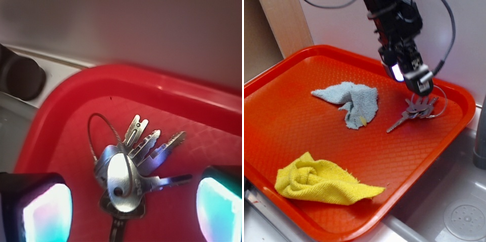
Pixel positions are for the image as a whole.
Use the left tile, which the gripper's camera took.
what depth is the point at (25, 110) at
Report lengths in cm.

Close to 17.3 cm.

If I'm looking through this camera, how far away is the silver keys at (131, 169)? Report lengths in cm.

Around 11.5 cm.

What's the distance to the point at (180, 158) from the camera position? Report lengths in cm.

Its depth is about 11.6 cm.

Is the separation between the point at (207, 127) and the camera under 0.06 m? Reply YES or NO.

NO.

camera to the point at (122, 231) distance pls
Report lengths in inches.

About 4.5 in.

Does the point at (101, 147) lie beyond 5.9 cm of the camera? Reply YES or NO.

YES.

